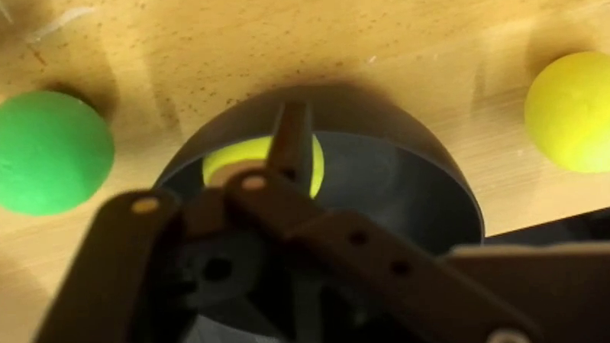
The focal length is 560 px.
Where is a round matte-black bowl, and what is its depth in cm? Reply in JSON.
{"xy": [390, 188], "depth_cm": 34.1}
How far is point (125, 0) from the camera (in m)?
0.264
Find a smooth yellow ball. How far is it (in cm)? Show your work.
Location: (571, 110)
Endpoints: (556, 165), (607, 54)
Size in pixels = sqrt((607 - 556)^2 + (165 - 54)^2) = 122 px
True size: about 6.1 cm
Distance from the camera = focal length * true size / size in pixels = 560 * 6.1 / 122 = 28.0 cm
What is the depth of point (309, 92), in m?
0.278
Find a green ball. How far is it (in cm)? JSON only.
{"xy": [42, 153], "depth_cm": 26.3}
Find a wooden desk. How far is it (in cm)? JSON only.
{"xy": [382, 3], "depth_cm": 27.0}
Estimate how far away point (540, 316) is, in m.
0.080
